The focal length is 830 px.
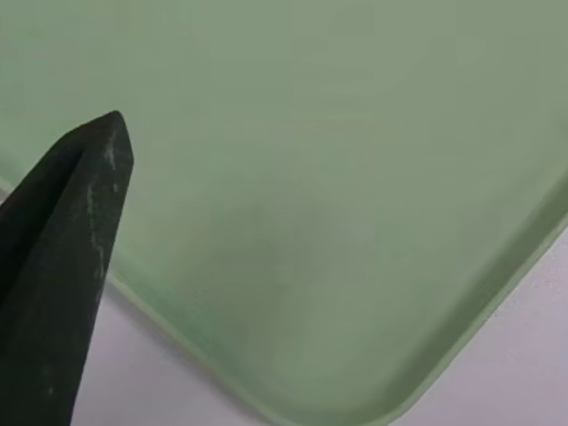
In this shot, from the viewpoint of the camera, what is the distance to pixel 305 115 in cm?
25.6

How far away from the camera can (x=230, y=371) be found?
0.258 metres

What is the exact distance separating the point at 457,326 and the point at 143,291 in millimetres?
97

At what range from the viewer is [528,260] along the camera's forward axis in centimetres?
25.2

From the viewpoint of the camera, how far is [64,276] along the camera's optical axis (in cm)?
10.0

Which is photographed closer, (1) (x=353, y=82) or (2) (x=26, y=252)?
(2) (x=26, y=252)

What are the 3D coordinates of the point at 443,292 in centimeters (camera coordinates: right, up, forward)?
(5.0, -2.5, 25.6)

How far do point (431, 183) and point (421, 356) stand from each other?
0.054m

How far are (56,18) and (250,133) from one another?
0.068m

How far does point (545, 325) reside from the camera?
0.845ft

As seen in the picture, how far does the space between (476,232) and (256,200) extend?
0.069 meters

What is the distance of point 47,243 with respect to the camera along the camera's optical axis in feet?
0.315

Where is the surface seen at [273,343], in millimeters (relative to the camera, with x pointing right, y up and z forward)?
(-2, -40, 258)

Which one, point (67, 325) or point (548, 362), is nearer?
point (67, 325)

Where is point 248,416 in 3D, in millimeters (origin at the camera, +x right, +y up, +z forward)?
(-10, -63, 261)

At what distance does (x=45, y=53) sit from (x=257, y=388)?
121 millimetres

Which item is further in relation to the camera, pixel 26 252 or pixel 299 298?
pixel 299 298

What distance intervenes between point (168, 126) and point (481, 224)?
0.102m

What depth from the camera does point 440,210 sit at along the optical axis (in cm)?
25.6

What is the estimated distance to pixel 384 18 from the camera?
25.5 centimetres

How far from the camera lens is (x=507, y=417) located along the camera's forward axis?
0.848 feet
